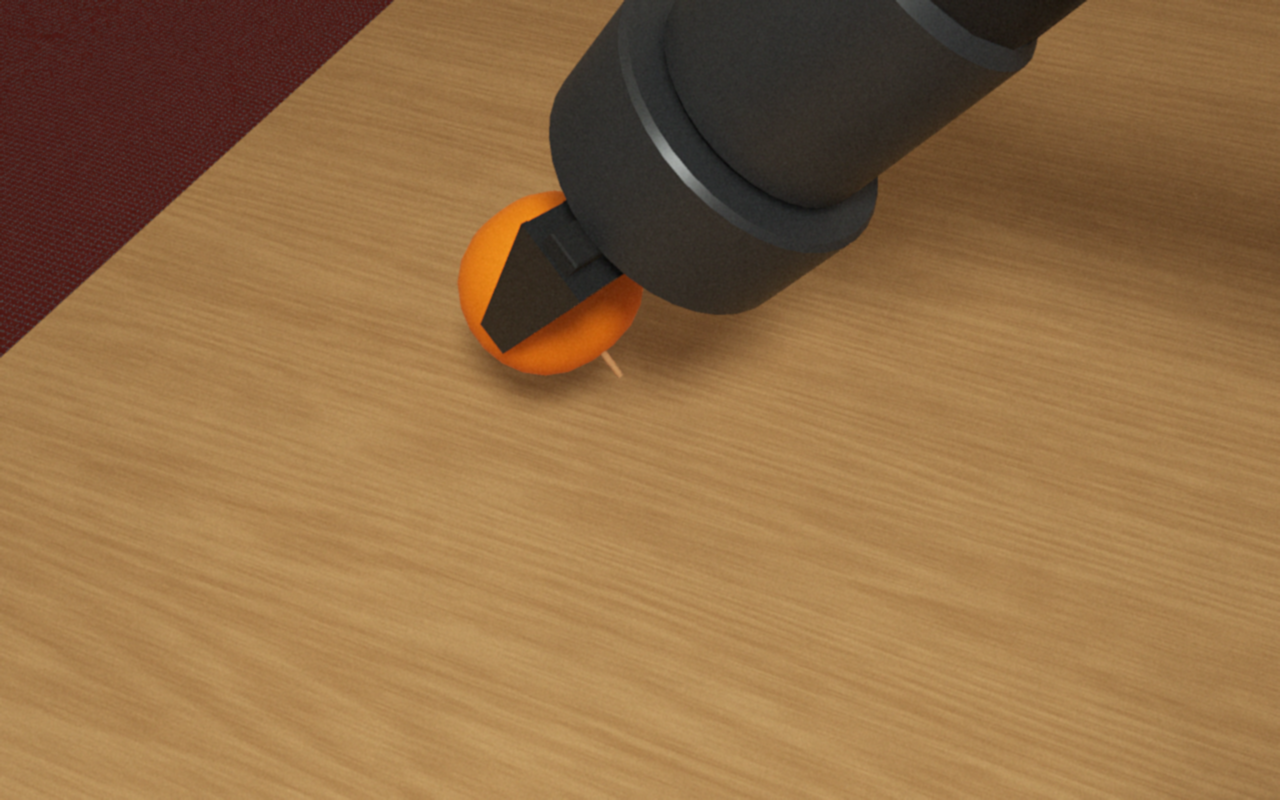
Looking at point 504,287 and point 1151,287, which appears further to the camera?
point 1151,287

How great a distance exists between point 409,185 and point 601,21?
0.199 metres

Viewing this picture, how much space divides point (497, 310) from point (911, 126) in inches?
5.09

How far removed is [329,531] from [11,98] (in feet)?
6.299

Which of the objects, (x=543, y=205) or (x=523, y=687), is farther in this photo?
(x=523, y=687)

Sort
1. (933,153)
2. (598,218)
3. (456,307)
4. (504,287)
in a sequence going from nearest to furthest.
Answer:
1. (598,218)
2. (504,287)
3. (456,307)
4. (933,153)

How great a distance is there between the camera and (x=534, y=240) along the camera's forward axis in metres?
0.222

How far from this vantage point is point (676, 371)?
39.5 centimetres

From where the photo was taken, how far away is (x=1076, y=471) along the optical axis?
14.43 inches

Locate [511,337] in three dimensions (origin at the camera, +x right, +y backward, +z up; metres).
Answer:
(-0.038, -0.267, 0.019)

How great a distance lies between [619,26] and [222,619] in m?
0.244

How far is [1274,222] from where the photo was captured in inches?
18.55

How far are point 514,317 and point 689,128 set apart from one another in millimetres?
82

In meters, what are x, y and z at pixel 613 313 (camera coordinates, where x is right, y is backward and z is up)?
(-0.008, -0.284, 0.027)

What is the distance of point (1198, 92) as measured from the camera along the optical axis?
1.799ft

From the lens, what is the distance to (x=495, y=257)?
0.904 feet

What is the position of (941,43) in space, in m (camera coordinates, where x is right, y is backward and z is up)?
(0.056, -0.164, 0.066)

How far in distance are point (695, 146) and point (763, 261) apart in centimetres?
3.1

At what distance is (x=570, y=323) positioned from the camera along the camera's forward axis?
277mm

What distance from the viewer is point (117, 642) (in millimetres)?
310

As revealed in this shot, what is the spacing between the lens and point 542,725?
0.970ft

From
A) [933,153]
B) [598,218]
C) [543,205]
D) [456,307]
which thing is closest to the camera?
[598,218]
